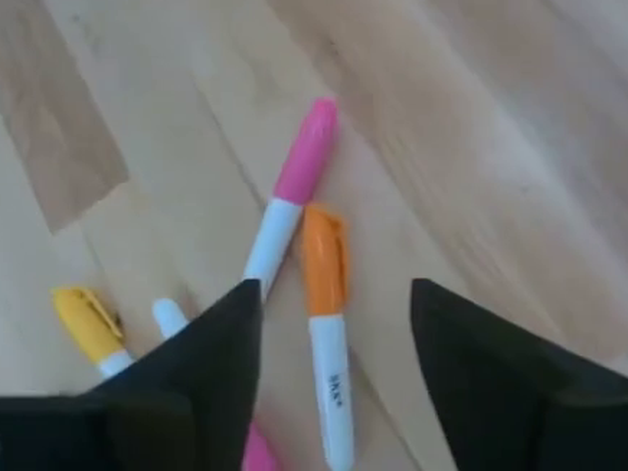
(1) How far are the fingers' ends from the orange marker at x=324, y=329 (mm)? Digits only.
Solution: 50
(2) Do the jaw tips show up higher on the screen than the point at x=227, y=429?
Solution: yes
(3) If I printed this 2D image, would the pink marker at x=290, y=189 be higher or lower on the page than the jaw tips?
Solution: higher
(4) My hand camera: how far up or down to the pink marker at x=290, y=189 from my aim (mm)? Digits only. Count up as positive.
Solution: 7
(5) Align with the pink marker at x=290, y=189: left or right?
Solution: left
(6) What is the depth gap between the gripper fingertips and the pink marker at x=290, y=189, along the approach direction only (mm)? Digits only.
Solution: 60
